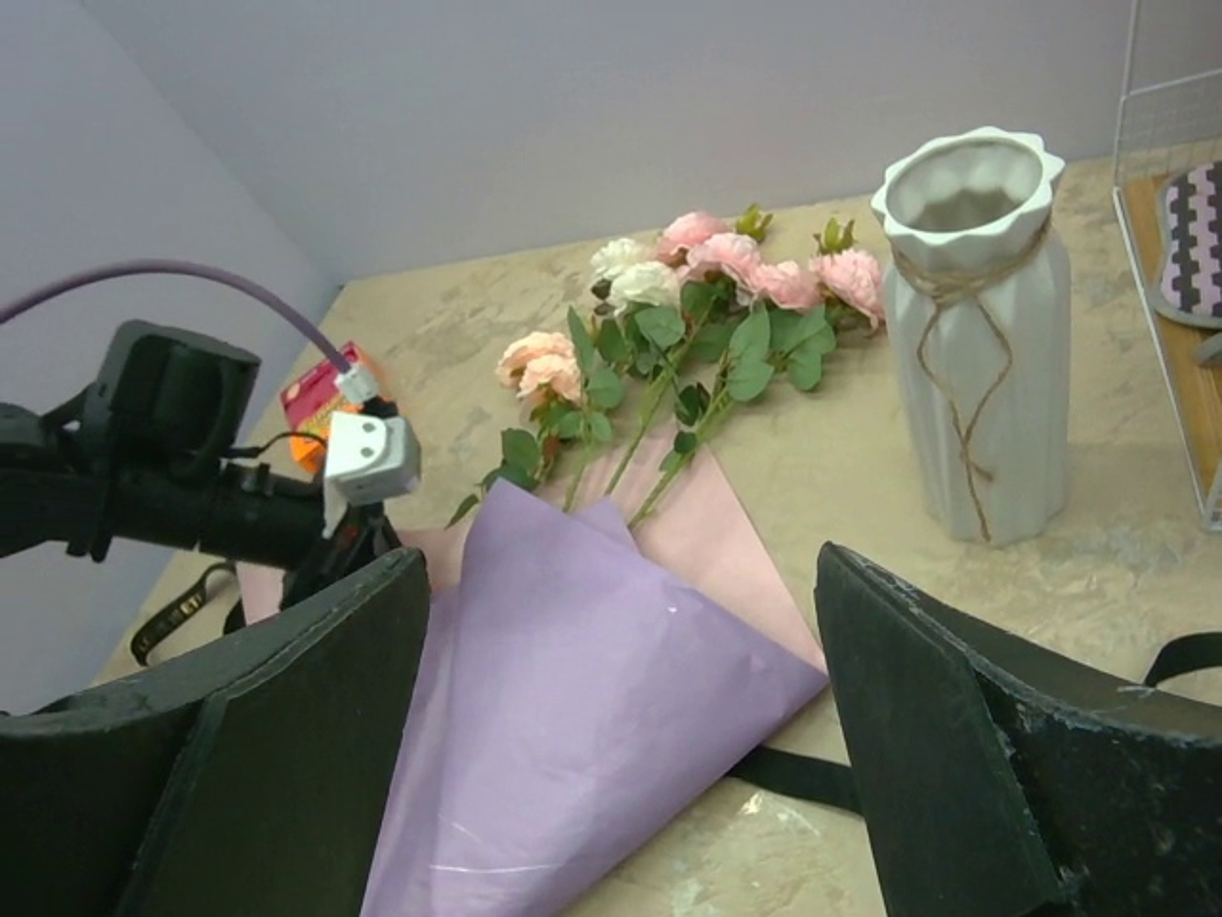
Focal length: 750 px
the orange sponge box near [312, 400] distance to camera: 80.8 centimeters
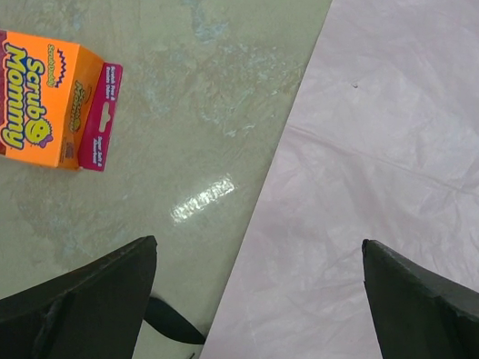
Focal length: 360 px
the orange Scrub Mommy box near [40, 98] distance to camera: 28.6 centimeters
